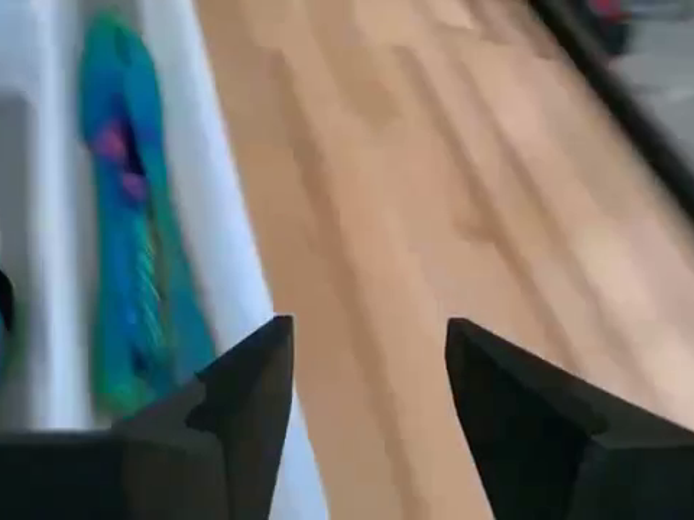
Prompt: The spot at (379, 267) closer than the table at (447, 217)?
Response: yes

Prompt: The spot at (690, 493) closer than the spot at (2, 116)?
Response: yes

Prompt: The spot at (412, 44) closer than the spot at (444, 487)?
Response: no

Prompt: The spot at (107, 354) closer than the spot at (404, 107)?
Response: yes

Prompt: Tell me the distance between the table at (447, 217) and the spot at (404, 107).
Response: 9.0 centimetres

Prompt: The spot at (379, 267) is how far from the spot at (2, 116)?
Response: 18.8 centimetres

